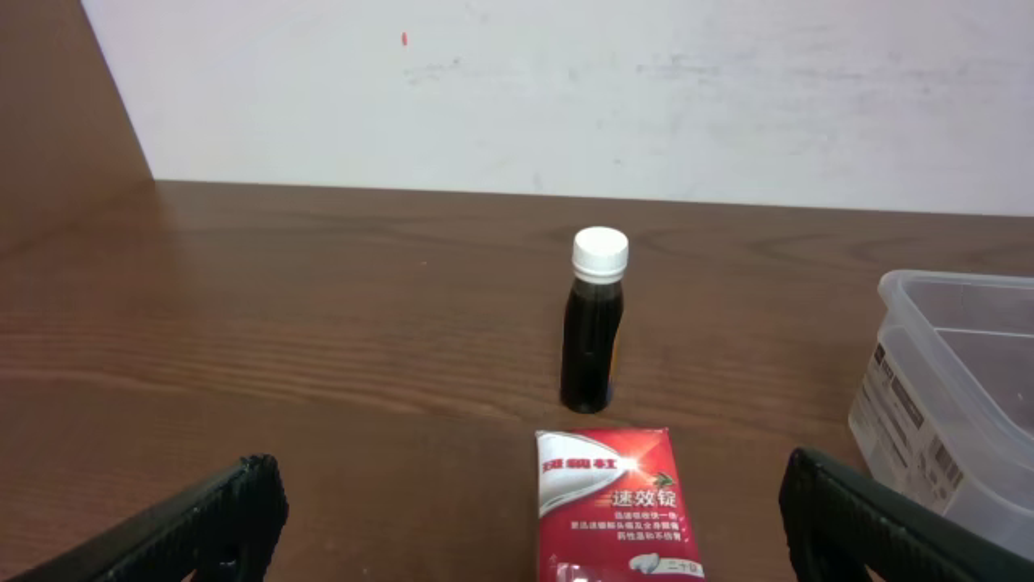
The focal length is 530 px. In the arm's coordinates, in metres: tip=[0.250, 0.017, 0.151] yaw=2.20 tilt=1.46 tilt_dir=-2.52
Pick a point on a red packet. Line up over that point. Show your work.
Red packet: pixel (616, 531)
Going straight down, the gripper lands: below the picture
Offset right in the picture: about 0.043 m
Offset up in the picture: about 0.071 m
Picture right, in the arm's axes = (cos(yaw), sin(yaw)) = (cos(2.20), sin(2.20)) = (-0.589, 0.808)
Picture up, in the arm's axes = (-sin(yaw), cos(yaw)) = (-0.808, -0.589)
Move = offset right * picture right + offset up * picture up = 0.043 * (-0.589, 0.808) + 0.071 * (-0.808, -0.589) = (-0.083, -0.007) m
Goal = tip + move = (0.250, 0.017) + (-0.083, -0.007) = (0.167, 0.010) m
Distance to move = sqrt((-0.083)^2 + (-0.007)^2) = 0.083 m
Lined up before the move (within 0.02 m)? 0.083 >= 0.02, so no
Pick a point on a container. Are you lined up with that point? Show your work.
Container: pixel (942, 411)
Going straight down, the gripper lands: below the picture
Offset right in the picture: about 0.188 m
Offset up in the picture: about 0.102 m
Picture right, in the arm's axes = (cos(yaw), sin(yaw)) = (cos(2.20), sin(2.20)) = (-0.589, 0.808)
Picture up, in the arm's axes = (-sin(yaw), cos(yaw)) = (-0.808, -0.589)
Move = offset right * picture right + offset up * picture up = 0.188 * (-0.589, 0.808) + 0.102 * (-0.808, -0.589) = (-0.193, 0.092) m
Goal = tip + move = (0.250, 0.017) + (-0.193, 0.092) = (0.057, 0.109) m
Distance to move = sqrt((-0.193)^2 + 0.092^2) = 0.214 m
Lined up (within 0.02 m)? 0.214 >= 0.02, so no
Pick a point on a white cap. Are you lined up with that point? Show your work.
White cap: pixel (601, 243)
Going straight down, the gripper lands: below the picture
Offset right in the picture: about 0.045 m
Offset up in the picture: about 0.187 m
Picture right, in the arm's axes = (cos(yaw), sin(yaw)) = (cos(2.20), sin(2.20)) = (-0.589, 0.808)
Picture up, in the arm's axes = (-sin(yaw), cos(yaw)) = (-0.808, -0.589)
Move = offset right * picture right + offset up * picture up = 0.045 * (-0.589, 0.808) + 0.187 * (-0.808, -0.589) = (-0.178, -0.074) m
Goal = tip + move = (0.250, 0.017) + (-0.178, -0.074) = (0.072, -0.057) m
Distance to move = sqrt((-0.178)^2 + (-0.074)^2) = 0.193 m
Lined up (within 0.02 m)? 0.193 >= 0.02, so no
